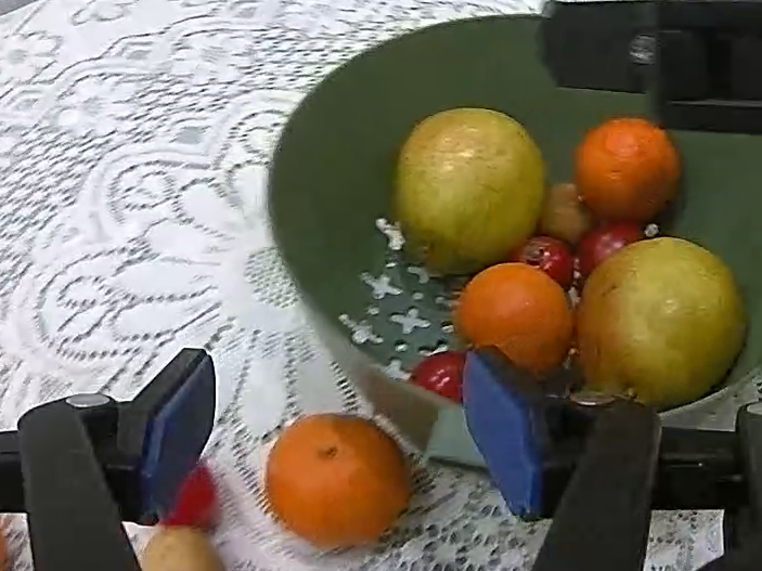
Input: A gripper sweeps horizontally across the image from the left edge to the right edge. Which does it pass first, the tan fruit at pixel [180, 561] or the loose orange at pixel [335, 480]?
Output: the tan fruit
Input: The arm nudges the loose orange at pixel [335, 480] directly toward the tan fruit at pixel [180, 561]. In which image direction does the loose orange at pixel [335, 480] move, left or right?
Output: left
